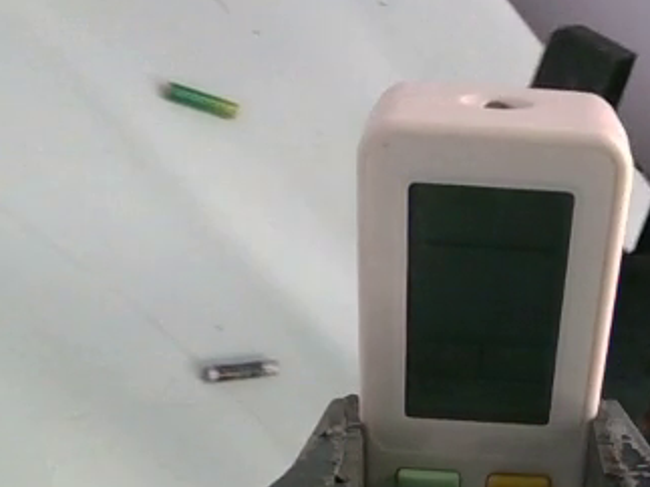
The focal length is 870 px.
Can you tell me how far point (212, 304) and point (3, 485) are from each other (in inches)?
5.77

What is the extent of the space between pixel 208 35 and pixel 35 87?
0.390 feet

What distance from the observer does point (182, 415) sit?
0.50 metres

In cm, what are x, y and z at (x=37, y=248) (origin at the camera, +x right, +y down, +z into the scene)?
(-15.0, 0.4, 50.2)

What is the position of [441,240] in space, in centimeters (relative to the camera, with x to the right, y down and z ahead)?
(1.5, 0.0, 11.3)

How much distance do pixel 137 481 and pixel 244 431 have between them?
0.215 ft

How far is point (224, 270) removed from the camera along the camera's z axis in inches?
21.47

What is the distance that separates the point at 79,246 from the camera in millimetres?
512

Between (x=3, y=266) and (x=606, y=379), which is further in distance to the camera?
(x=3, y=266)

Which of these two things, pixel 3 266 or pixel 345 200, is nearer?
pixel 3 266

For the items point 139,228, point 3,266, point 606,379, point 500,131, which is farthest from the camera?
point 139,228

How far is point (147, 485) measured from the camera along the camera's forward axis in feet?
1.58

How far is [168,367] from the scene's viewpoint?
0.51 metres

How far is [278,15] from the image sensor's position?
24.94 inches

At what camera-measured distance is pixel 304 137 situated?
1.989 feet

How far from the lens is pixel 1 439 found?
460 millimetres

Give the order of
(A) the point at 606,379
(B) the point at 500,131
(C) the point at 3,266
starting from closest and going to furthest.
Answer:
(B) the point at 500,131
(A) the point at 606,379
(C) the point at 3,266

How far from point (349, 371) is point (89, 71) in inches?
9.29

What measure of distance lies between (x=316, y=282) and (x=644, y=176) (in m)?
0.39

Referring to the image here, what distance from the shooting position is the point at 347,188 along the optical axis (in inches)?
23.92

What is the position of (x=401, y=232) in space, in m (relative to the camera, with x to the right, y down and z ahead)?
(0.010, -0.001, 0.114)

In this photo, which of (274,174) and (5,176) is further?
(274,174)

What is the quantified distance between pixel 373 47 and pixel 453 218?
57.1 centimetres
